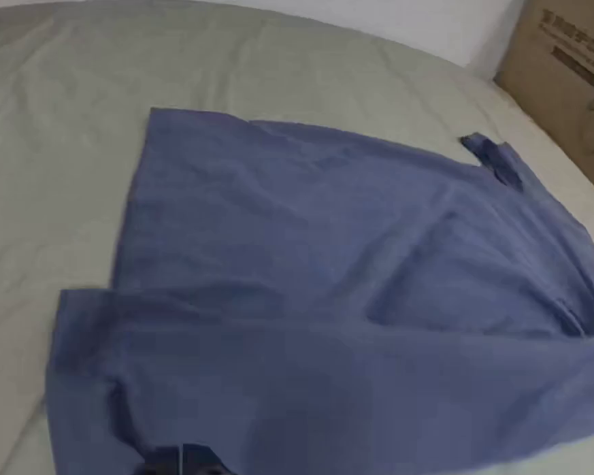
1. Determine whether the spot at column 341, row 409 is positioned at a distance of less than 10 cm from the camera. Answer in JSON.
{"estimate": false}
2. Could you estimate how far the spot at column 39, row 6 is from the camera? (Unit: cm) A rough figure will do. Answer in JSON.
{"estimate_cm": 72}
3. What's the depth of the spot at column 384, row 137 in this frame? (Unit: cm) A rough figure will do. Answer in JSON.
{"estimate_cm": 49}
